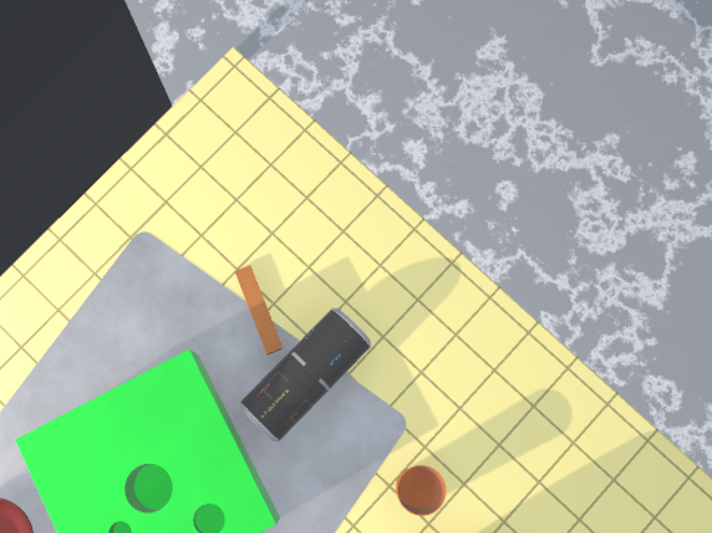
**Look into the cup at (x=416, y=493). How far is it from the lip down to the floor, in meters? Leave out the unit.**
0.054

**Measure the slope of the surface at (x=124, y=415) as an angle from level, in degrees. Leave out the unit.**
0

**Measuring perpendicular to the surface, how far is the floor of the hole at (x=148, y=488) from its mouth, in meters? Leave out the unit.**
0.050

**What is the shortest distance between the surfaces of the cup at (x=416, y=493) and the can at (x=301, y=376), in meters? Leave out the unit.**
0.103

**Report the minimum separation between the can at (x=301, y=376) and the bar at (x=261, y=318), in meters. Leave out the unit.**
0.012

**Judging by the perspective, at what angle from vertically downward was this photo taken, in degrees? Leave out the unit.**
9

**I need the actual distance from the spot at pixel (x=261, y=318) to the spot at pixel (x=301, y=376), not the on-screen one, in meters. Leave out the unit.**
0.084

